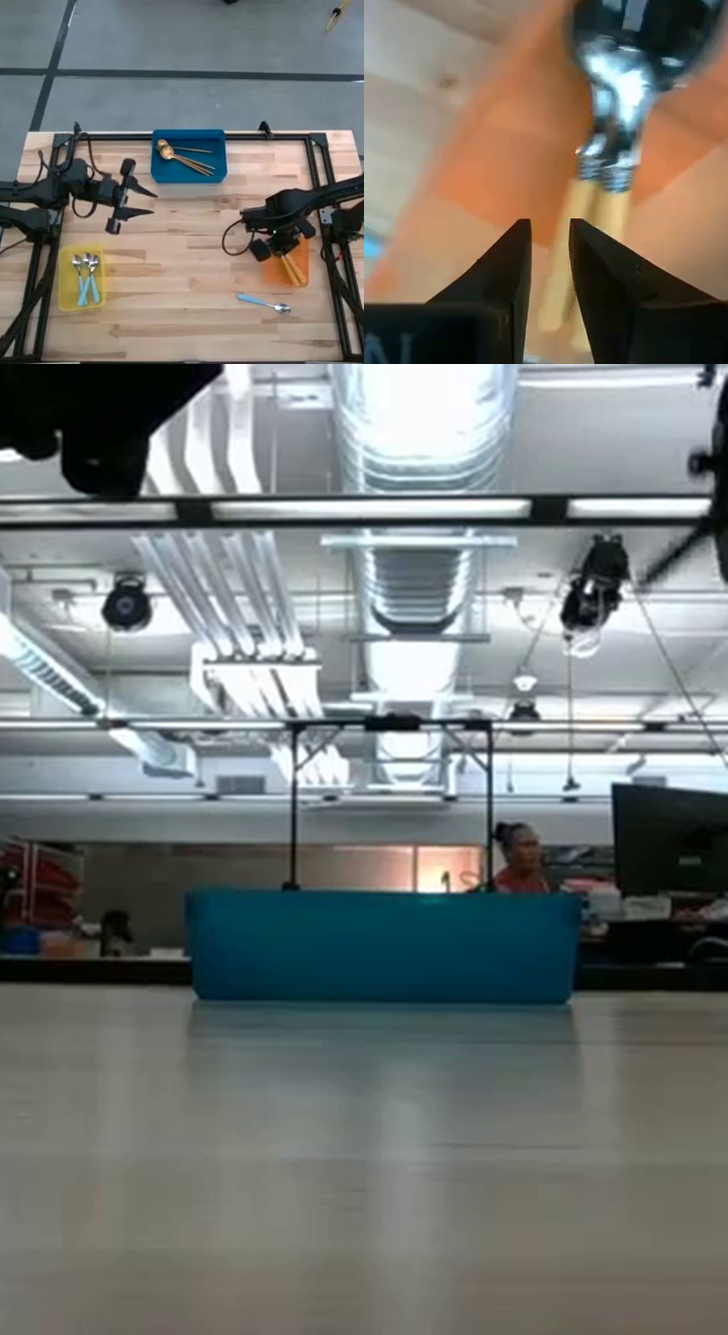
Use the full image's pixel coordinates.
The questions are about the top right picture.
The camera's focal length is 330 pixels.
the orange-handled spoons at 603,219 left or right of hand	Right
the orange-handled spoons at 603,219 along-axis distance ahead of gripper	0.8 in
